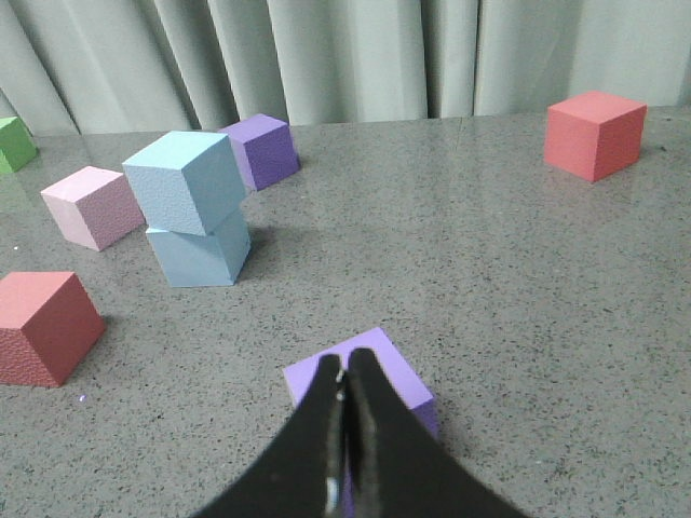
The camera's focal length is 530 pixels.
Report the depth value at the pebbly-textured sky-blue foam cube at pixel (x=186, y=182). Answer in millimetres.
391 mm
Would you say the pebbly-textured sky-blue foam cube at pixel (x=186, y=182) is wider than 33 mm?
yes
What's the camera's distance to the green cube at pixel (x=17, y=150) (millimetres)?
767 mm
